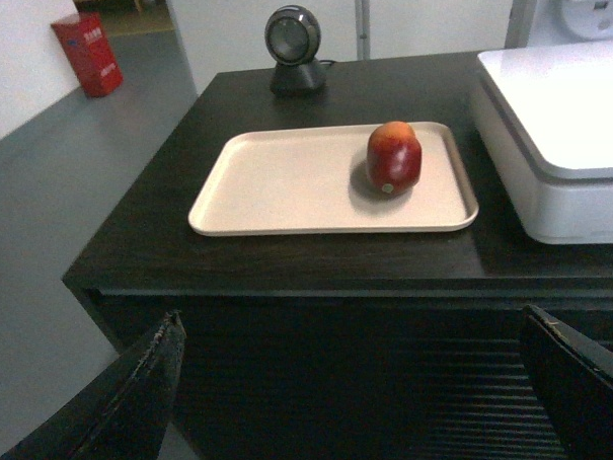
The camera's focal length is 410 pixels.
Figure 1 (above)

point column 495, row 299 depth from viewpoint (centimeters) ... 35.8
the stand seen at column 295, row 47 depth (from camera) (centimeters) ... 67.9
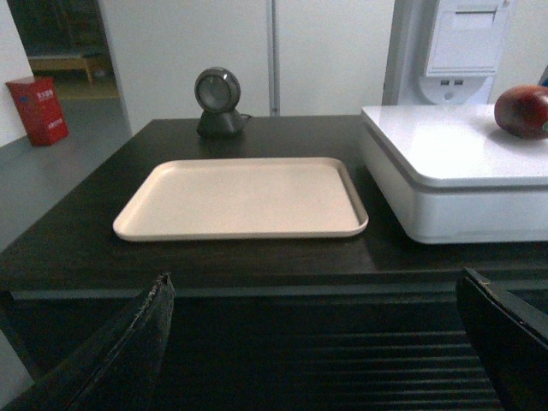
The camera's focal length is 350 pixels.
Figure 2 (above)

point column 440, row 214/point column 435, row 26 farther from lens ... point column 435, row 26
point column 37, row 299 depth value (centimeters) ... 36.3
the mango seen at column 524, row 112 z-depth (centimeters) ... 38.5
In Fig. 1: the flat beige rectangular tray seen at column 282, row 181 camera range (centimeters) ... 50.5
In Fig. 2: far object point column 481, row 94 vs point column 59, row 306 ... point column 481, row 94
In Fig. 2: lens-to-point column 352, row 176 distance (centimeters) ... 53.2
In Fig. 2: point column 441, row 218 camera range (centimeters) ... 33.8
